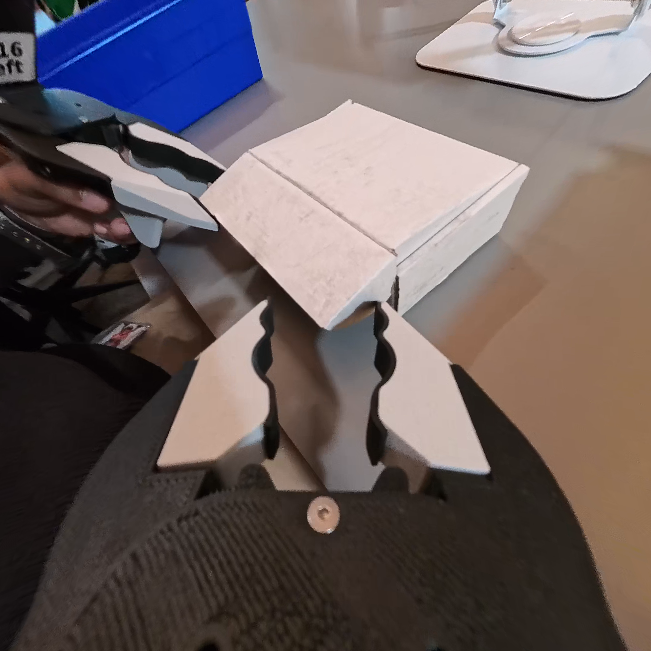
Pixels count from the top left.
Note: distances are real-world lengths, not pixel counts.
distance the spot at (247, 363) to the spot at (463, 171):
163 mm
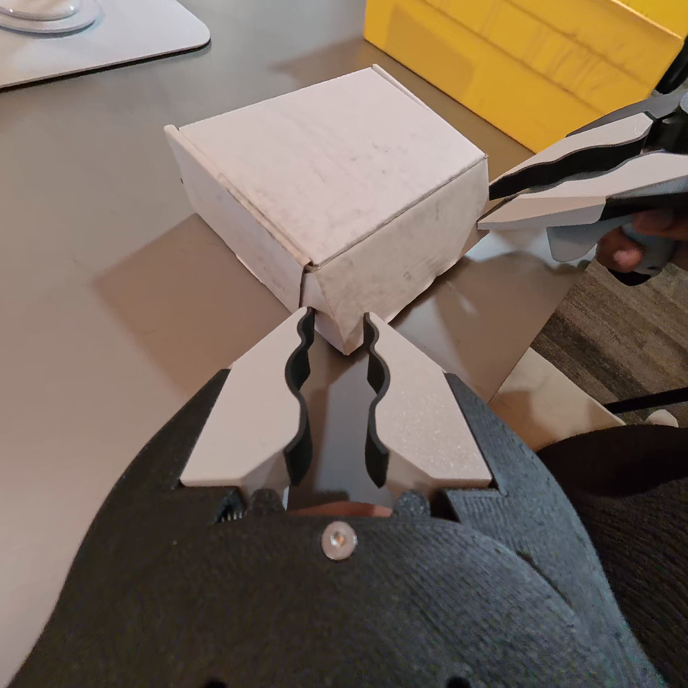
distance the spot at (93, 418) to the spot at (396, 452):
144 mm
